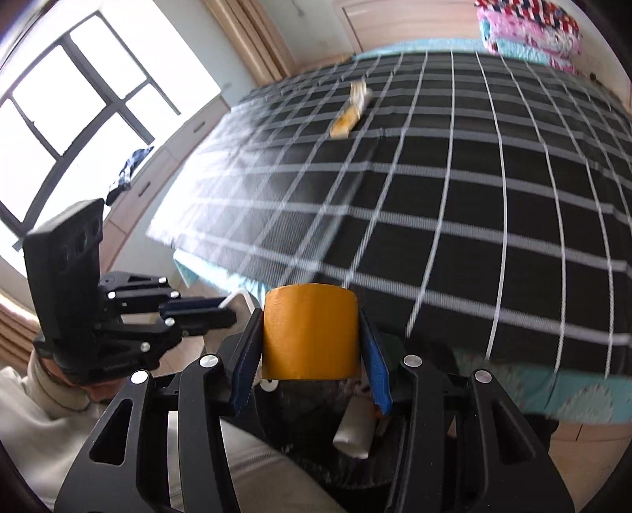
How wide should I open the fingers to get around the yellow tape roll @ (310, 321)? Use a full sentence. The estimated width of the yellow tape roll @ (310, 321) is 4.2 centimeters.
closer one? the yellow tape roll @ (310, 321) / the white paper roll @ (356, 430)
Use a full sentence. Between the yellow tape roll @ (310, 321) and the white paper roll @ (356, 430), the lens is nearest to the yellow tape roll.
